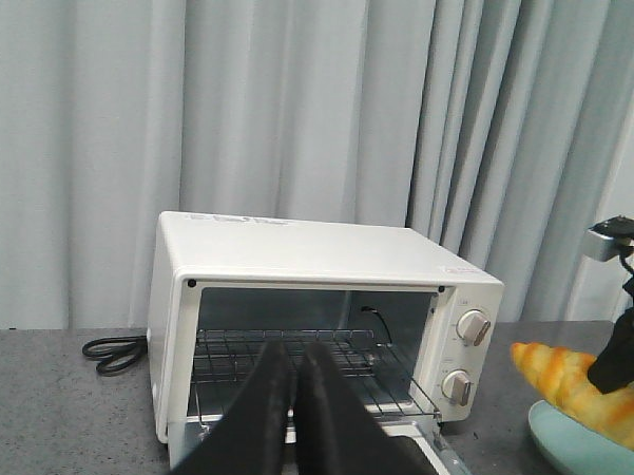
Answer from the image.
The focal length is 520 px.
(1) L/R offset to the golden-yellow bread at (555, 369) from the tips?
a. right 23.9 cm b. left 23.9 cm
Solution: a
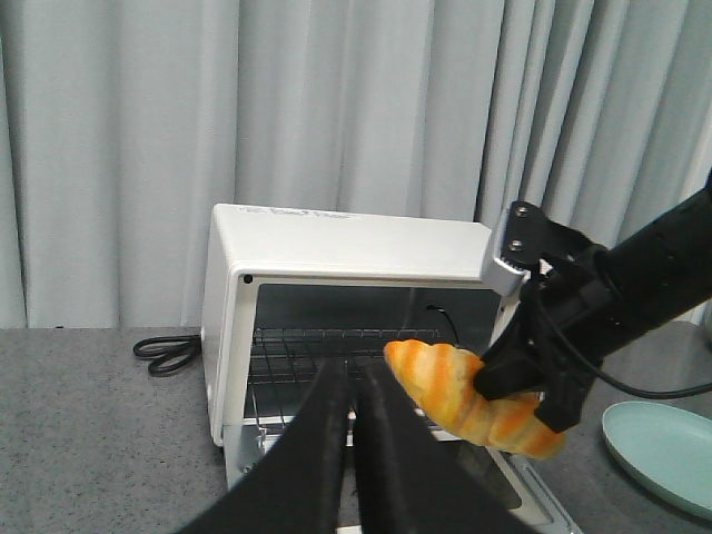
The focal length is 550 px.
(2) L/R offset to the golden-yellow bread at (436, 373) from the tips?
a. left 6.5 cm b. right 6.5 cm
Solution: b
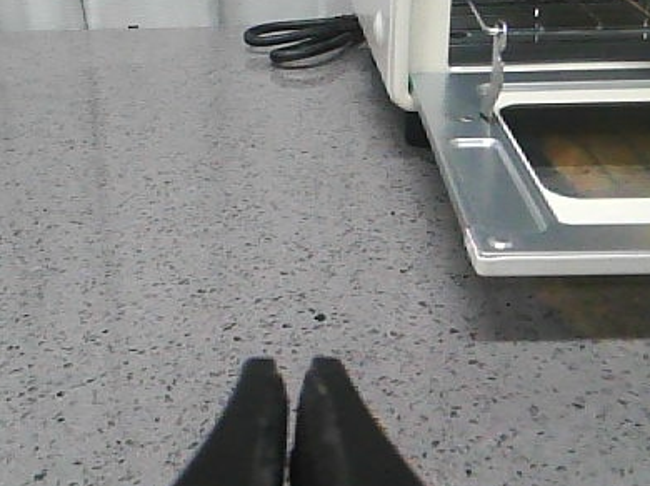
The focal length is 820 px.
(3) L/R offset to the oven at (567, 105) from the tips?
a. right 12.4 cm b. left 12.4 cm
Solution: a
